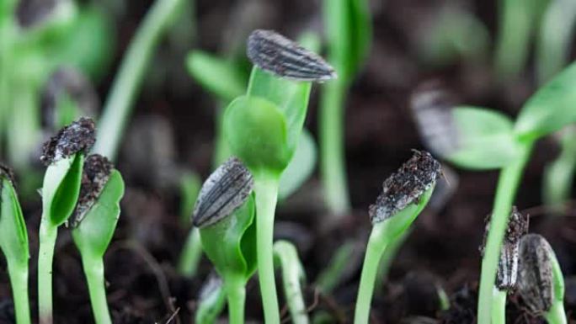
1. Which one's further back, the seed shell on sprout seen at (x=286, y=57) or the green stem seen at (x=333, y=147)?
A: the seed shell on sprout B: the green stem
B: the green stem
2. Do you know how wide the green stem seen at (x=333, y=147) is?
0.004 m
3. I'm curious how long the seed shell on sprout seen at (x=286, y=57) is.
0.012 m
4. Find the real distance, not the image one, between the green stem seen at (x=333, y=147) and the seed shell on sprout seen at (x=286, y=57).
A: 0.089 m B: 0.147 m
A: 0.089 m
